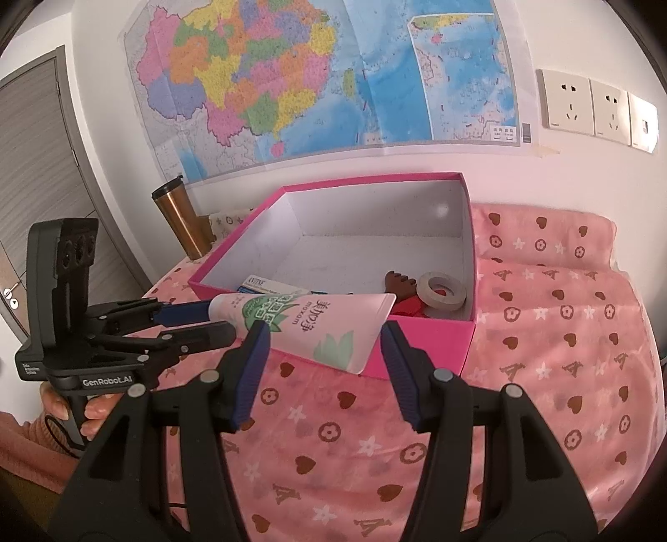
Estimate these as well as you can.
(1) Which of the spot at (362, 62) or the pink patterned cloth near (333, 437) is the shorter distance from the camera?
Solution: The pink patterned cloth near (333, 437).
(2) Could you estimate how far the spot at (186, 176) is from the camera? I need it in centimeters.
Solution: 62.9 centimeters.
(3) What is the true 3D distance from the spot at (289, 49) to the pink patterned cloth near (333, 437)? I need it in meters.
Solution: 0.516 meters.
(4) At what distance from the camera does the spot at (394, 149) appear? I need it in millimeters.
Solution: 349 millimeters.
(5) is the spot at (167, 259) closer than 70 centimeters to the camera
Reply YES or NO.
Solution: NO.
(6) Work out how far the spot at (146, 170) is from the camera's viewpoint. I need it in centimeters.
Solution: 72.9 centimeters.
